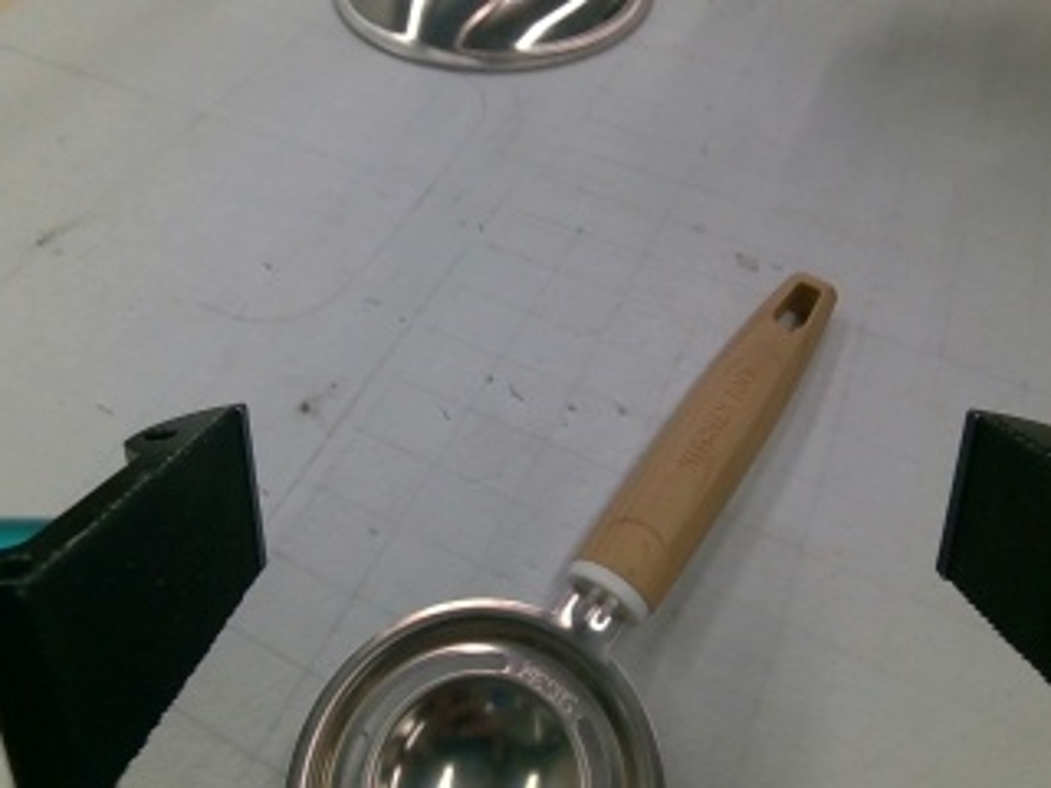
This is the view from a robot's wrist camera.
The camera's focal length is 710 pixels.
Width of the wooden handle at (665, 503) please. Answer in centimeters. 2.3
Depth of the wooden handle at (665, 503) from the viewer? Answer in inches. 6.5
